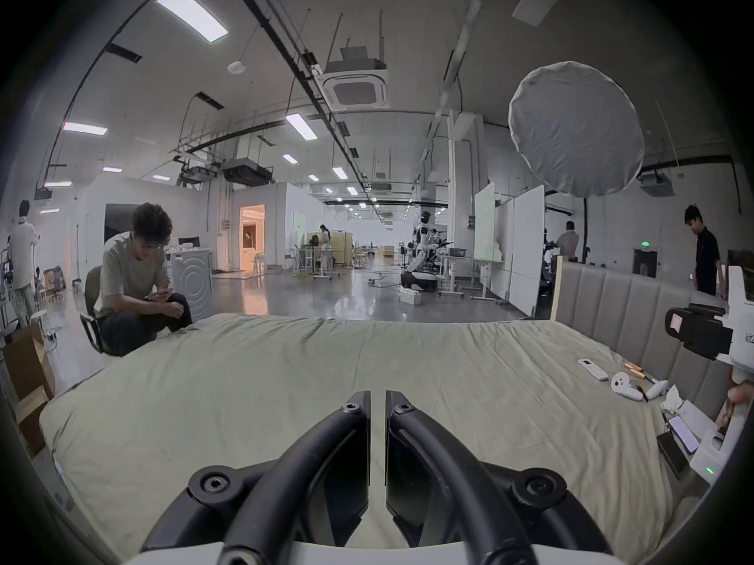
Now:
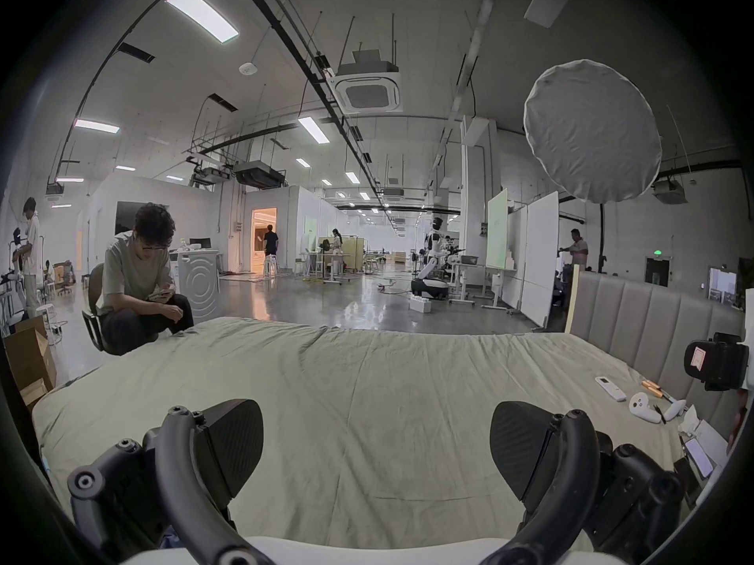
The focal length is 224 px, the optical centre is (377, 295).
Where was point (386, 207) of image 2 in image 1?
[374, 201]
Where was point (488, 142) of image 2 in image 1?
[475, 136]
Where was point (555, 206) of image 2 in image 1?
[541, 199]
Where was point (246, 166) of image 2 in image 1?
[233, 164]
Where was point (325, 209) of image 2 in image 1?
[313, 205]
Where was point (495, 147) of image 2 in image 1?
[482, 141]
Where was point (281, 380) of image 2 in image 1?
[287, 368]
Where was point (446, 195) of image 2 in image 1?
[434, 189]
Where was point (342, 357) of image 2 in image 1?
[341, 346]
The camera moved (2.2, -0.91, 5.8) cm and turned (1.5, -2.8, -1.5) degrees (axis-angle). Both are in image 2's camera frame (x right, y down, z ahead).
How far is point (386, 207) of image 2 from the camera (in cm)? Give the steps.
Match in image 1: (374, 201)
Lens distortion: small
Without the rotation = (374, 201) rotated by (-1.5, 2.8, 1.5) degrees = (387, 208)
Disparity in x = 387 − 386 = 1 px, too small to triangulate
Depth ≈ 704.1 cm
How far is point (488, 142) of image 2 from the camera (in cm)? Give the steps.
Match in image 1: (475, 136)
Lens distortion: too large to triangulate
Depth ≈ 485.0 cm
